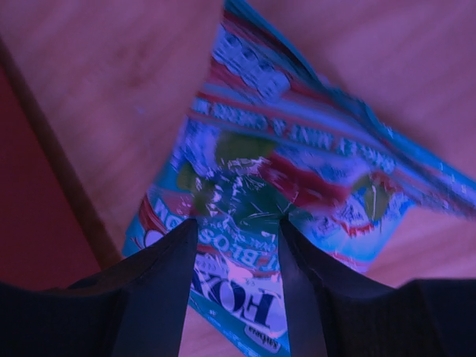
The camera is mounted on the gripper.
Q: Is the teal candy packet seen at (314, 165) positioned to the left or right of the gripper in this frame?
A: right
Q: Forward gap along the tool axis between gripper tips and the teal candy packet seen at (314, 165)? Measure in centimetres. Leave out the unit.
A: 0.7
